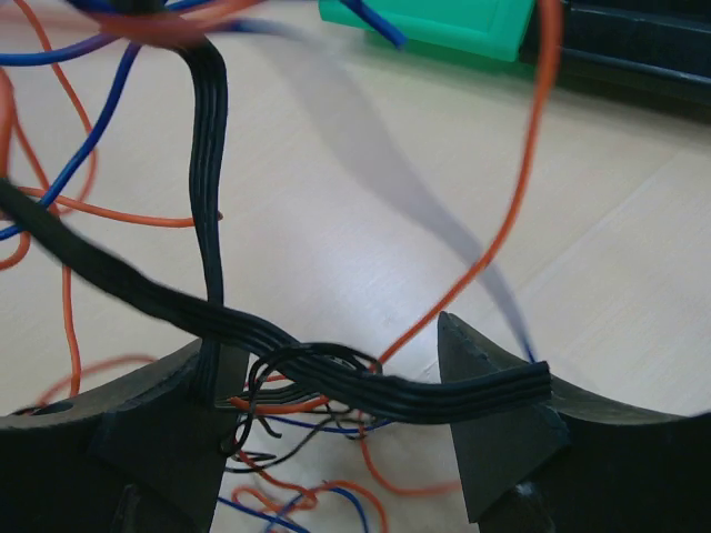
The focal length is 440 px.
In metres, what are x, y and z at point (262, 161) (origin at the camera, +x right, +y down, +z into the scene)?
(-0.056, -0.064, 0.260)

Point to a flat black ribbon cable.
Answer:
(378, 383)

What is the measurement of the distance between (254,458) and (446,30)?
0.230 meters

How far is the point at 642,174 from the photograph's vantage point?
20.6 cm

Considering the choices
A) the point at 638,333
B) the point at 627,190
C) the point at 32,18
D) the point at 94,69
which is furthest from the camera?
the point at 32,18

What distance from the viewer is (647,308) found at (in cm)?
18.1

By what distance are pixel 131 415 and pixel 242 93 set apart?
260mm

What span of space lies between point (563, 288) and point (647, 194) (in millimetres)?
62

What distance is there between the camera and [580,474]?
0.055m

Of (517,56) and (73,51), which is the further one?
(73,51)

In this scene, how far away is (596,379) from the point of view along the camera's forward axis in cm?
17.5

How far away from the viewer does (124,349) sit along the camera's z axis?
0.745 ft

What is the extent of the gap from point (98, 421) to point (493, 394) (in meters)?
0.067

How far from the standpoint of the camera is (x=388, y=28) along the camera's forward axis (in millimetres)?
242

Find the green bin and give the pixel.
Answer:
(444, 24)

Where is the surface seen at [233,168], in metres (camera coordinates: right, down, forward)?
(-0.074, -0.061, 0.263)

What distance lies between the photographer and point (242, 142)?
0.885ft

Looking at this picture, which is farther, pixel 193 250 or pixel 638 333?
pixel 193 250

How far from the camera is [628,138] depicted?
215 millimetres
